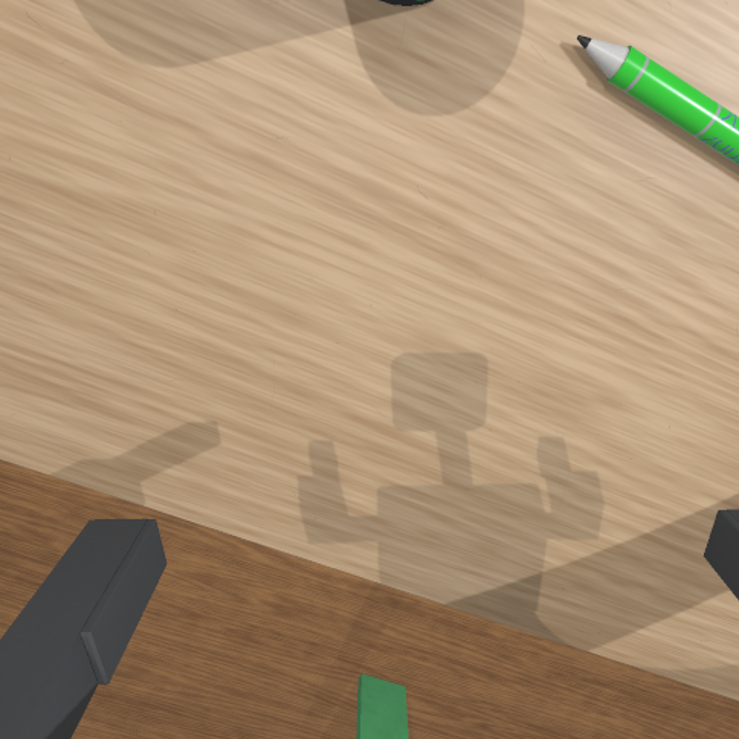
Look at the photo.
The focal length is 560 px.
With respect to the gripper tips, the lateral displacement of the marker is 4.7 inches to the right.
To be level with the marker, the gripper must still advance 7.1 inches.
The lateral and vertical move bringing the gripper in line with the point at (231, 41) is 2.8 inches to the left and 4.1 inches up.
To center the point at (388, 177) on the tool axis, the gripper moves 0.2 inches to the left and 2.0 inches up.
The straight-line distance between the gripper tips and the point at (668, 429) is 9.8 inches.
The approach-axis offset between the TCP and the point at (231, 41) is 7.7 inches.
